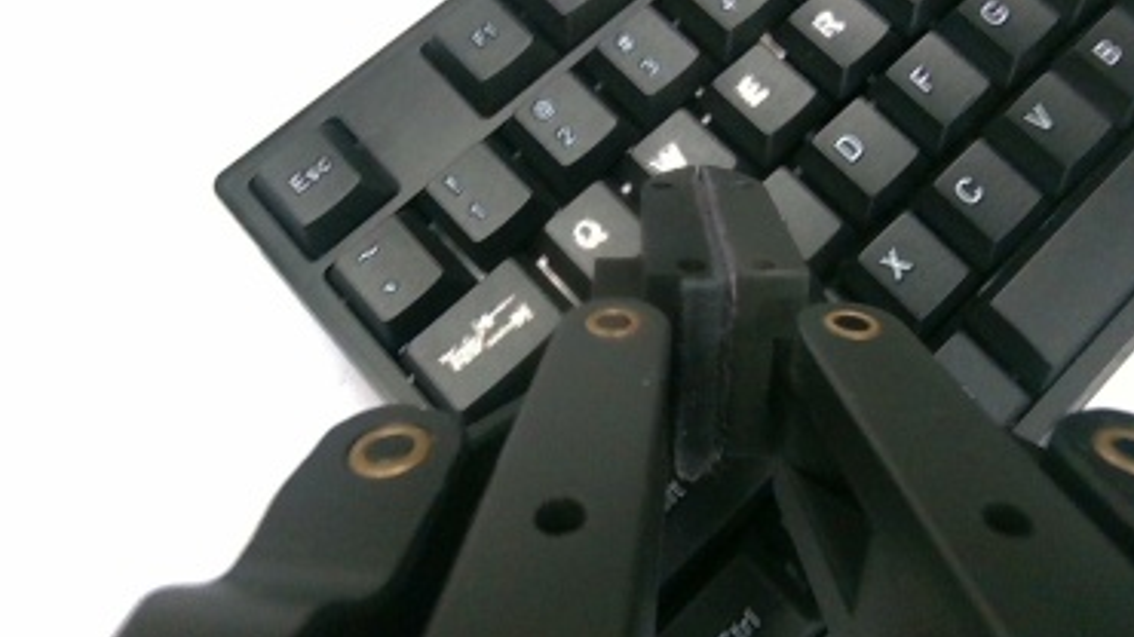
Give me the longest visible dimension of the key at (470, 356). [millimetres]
It measures roughly 22 millimetres.
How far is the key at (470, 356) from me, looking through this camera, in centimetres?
The key at (470, 356) sits about 10.2 centimetres away.
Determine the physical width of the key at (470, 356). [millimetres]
Roughly 15 millimetres.
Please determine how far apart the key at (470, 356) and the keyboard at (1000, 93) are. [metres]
Somewhere around 0.101 metres.
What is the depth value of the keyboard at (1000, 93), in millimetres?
I'd estimate 116 millimetres.
